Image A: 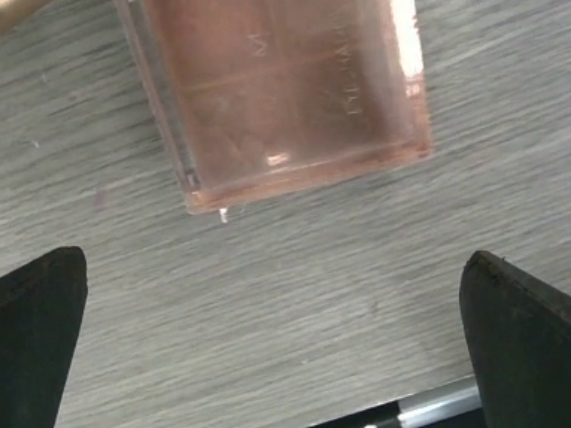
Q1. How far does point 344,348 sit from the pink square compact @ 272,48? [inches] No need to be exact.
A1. 4 inches

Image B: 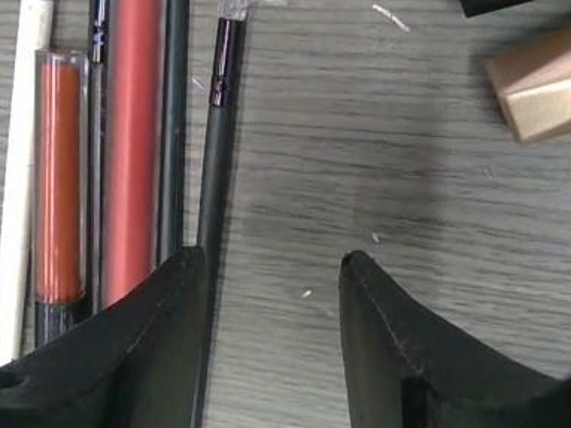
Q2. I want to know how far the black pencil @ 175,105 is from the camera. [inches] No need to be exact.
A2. 6 inches

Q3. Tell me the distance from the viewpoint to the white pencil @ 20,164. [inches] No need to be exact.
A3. 7 inches

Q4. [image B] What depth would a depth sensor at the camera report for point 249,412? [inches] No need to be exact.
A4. 7 inches

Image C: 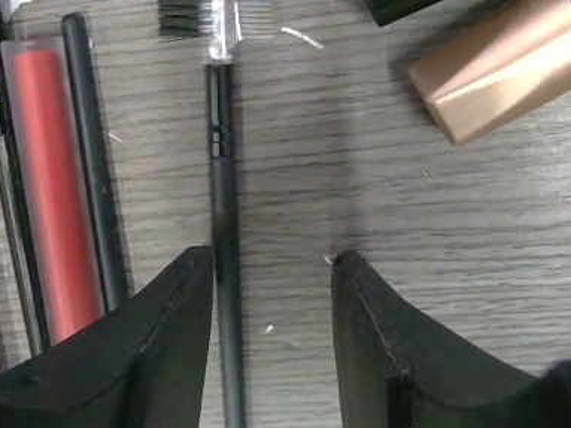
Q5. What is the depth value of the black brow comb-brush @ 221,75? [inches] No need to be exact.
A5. 6 inches

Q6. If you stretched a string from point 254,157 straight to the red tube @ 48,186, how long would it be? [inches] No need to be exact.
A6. 2 inches

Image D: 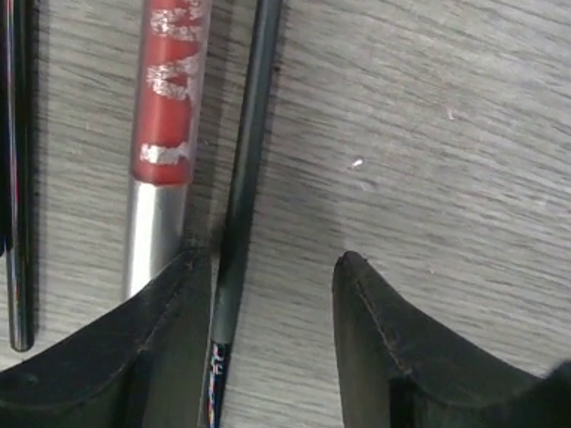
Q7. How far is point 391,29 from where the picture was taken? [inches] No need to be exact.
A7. 5 inches

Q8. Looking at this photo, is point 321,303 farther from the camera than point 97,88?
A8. yep

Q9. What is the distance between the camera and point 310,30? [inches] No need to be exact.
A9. 5 inches

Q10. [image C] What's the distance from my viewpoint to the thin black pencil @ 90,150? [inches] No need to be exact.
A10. 6 inches

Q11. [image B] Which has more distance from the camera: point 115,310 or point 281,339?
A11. point 281,339

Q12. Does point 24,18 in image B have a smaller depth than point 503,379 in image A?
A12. nope

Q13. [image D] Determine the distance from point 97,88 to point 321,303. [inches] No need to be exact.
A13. 3 inches

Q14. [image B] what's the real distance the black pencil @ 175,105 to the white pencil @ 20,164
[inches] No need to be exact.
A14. 2 inches

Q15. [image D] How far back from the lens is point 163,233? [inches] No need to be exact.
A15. 6 inches

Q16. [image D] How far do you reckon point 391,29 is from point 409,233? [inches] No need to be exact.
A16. 2 inches

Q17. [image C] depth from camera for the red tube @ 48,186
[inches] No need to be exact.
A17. 6 inches

